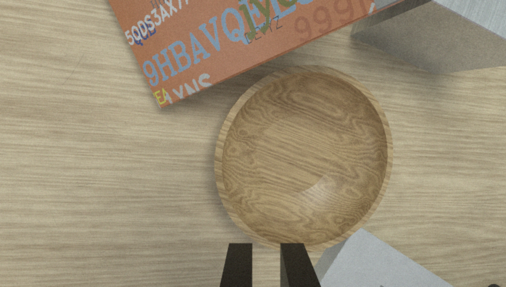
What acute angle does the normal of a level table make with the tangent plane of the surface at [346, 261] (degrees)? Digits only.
90
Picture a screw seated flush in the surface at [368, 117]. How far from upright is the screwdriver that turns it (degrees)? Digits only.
65
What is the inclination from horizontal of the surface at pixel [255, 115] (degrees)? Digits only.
30
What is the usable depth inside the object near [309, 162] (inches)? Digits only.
1.1
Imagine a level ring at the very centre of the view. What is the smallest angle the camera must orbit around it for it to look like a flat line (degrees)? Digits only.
76
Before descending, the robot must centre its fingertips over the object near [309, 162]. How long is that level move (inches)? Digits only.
2.2
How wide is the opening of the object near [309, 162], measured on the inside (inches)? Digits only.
4.3
